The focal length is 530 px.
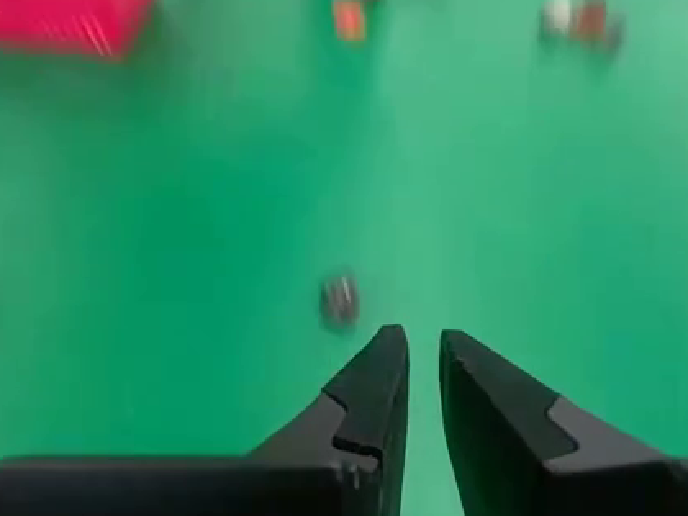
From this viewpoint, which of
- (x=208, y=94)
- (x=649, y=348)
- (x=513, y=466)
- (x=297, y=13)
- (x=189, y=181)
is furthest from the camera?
(x=297, y=13)

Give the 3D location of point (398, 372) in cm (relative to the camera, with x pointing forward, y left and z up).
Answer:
(8.4, -0.9, -1.8)

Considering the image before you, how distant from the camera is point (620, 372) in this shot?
262 mm

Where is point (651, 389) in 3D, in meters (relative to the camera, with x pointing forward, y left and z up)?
(0.258, -0.155, -0.066)

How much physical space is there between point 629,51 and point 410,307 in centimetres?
30.4

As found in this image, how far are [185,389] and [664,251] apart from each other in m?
0.28

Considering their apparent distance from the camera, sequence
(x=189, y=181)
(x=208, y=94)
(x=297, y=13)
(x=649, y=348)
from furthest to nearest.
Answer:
(x=297, y=13) > (x=208, y=94) > (x=189, y=181) > (x=649, y=348)

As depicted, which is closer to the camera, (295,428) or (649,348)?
(295,428)

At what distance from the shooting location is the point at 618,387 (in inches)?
10.16

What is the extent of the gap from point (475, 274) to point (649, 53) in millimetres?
274

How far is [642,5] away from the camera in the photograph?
0.45m

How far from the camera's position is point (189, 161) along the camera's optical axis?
328 mm

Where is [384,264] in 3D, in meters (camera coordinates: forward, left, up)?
(0.293, -0.023, -0.004)

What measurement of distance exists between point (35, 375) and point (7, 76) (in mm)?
222

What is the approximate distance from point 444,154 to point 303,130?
9.3 centimetres

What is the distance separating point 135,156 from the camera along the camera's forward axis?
328mm

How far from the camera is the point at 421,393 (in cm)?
25.3

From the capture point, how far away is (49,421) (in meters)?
0.24

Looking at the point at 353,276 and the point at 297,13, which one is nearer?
the point at 353,276

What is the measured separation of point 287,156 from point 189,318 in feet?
0.40

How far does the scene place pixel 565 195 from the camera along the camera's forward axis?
1.069 ft

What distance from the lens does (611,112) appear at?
37.0 centimetres

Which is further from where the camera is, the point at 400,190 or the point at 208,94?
the point at 208,94
